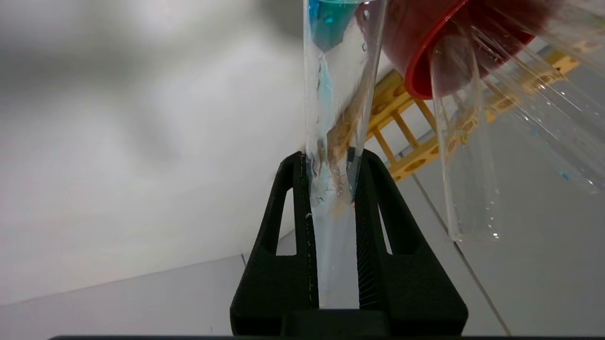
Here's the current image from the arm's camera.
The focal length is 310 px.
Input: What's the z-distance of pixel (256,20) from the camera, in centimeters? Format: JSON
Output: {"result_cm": 18.9}
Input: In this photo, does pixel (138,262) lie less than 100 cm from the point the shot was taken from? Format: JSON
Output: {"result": true}
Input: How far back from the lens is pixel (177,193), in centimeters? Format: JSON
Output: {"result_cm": 34.0}
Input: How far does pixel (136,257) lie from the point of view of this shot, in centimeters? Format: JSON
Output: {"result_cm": 46.4}
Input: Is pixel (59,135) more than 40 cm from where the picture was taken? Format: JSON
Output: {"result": false}
